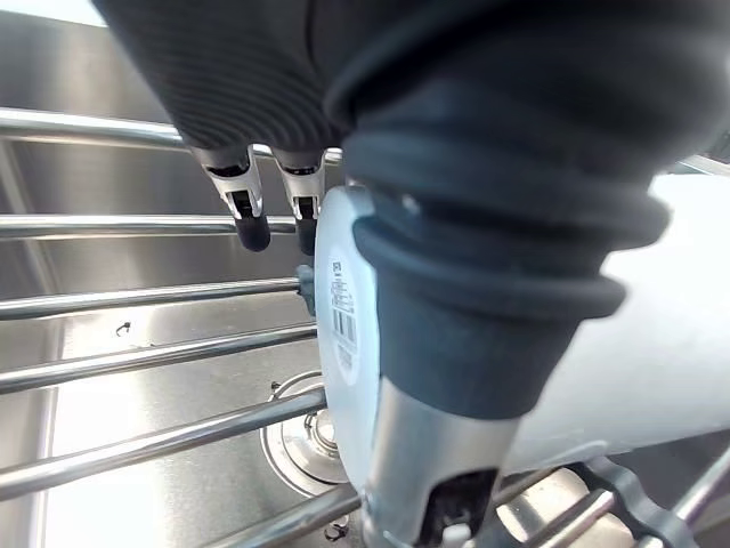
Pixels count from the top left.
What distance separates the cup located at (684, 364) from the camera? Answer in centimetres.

It's roughly 9.2 cm from the lens.

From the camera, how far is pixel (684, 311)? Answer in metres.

It's 0.089 m away.

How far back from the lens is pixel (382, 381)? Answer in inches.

Maybe 3.1 in.

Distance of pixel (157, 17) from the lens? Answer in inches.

That's 2.2 in.

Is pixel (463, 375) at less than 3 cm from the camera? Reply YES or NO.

NO

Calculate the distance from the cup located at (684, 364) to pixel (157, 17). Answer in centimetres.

Straight line: 13.8 cm.

